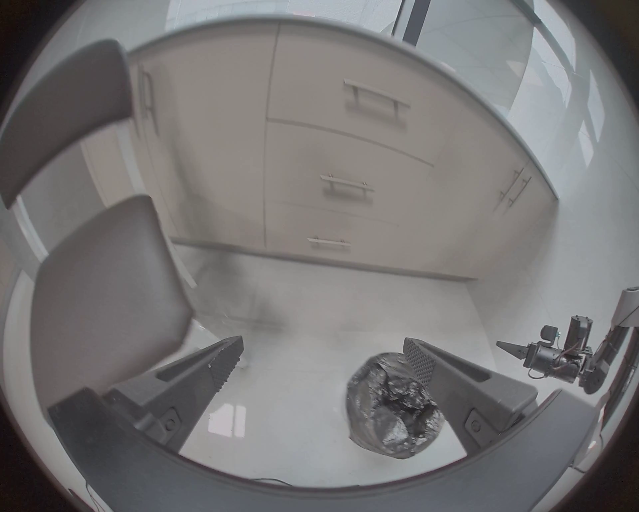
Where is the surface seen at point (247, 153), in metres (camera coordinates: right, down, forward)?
(-0.179, -0.260, 0.381)

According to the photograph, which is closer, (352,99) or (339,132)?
(352,99)

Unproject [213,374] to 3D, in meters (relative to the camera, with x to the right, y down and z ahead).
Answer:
(-0.049, 0.055, 0.063)

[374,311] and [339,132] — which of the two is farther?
[374,311]

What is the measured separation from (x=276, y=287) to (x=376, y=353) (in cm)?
47.2

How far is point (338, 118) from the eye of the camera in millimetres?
322

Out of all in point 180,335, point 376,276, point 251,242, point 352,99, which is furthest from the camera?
point 376,276

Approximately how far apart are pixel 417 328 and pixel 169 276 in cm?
86.7

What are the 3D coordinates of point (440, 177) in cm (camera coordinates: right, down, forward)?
(35.7, -22.9, 41.4)

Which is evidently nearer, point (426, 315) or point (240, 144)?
point (240, 144)

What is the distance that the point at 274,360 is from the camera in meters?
0.508

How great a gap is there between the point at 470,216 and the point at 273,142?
70.6cm

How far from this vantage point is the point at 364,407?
0.890ft

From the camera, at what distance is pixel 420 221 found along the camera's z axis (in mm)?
541

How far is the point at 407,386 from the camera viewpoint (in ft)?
1.035

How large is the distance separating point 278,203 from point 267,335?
0.443 meters

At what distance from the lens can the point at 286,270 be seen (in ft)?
2.463

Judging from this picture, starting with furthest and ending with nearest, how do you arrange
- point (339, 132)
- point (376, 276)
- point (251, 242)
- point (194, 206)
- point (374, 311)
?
point (376, 276) → point (374, 311) → point (251, 242) → point (194, 206) → point (339, 132)

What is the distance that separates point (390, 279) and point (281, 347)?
1.998 feet

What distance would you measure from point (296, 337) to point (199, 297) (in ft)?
1.329

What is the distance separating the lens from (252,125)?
0.327 metres

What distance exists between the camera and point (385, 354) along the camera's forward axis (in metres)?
0.372

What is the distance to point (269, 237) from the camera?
1.986 feet
